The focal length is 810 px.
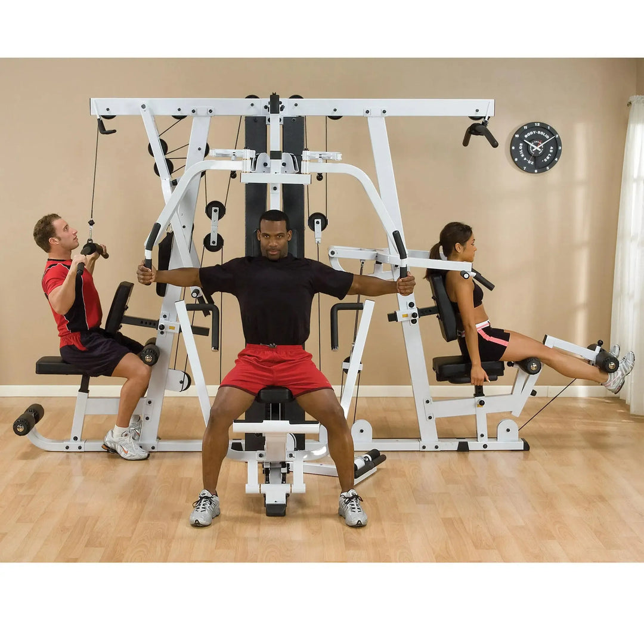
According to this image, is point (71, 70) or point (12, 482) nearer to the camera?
point (12, 482)

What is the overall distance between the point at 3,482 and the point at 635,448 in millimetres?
2921

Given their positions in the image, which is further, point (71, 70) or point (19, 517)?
point (71, 70)

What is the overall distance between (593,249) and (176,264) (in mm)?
2517

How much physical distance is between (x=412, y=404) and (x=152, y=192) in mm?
1958

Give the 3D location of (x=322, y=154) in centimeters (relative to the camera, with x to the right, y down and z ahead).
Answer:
(0, -70, 339)

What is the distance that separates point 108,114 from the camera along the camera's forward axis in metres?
3.65

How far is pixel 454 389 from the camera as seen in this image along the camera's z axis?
4.93 meters

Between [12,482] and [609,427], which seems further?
[609,427]

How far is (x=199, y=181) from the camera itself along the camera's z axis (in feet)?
12.1

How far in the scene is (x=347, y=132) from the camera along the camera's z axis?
466 centimetres

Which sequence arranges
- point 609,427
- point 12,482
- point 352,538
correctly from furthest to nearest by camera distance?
point 609,427
point 12,482
point 352,538

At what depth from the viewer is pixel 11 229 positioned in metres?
4.73

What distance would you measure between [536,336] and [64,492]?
9.42 feet

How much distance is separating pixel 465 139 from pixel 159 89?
6.06 feet

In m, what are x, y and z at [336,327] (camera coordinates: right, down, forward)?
(0.06, 0.02, 3.31)

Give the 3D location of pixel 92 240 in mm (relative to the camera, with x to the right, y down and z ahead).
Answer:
(-1342, -480, 4734)

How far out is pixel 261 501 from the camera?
3.29 metres

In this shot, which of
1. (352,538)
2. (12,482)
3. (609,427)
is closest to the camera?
(352,538)

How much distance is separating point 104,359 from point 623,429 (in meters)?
2.67

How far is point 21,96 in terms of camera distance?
4.66m

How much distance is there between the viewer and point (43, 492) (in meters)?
3.36

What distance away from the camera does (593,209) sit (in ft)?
15.7
